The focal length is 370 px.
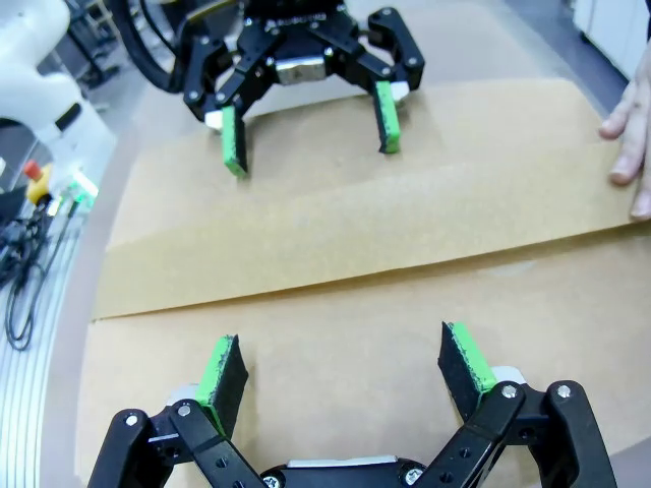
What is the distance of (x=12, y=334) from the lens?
1.593 feet

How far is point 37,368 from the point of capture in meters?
0.437

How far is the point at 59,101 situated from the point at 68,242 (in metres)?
0.245

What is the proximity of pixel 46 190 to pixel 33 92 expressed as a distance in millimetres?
330

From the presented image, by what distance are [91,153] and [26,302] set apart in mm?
300

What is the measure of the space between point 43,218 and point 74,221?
130mm

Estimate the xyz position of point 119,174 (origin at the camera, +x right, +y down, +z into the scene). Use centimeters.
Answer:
(-26.6, -10.0, 41.9)

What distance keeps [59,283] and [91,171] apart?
0.658 ft

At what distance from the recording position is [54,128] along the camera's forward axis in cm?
44.8

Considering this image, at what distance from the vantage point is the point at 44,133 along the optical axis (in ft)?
1.455

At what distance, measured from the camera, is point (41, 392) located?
0.411 metres

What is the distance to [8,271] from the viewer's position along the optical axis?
56.4 cm

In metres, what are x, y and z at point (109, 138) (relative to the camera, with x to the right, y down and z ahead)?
(-0.391, -0.204, 0.568)

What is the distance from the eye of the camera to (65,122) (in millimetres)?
456

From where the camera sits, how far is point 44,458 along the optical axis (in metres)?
0.241

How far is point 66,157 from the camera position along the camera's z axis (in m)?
0.511

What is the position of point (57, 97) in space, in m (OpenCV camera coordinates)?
(-0.405, -0.233, 0.418)
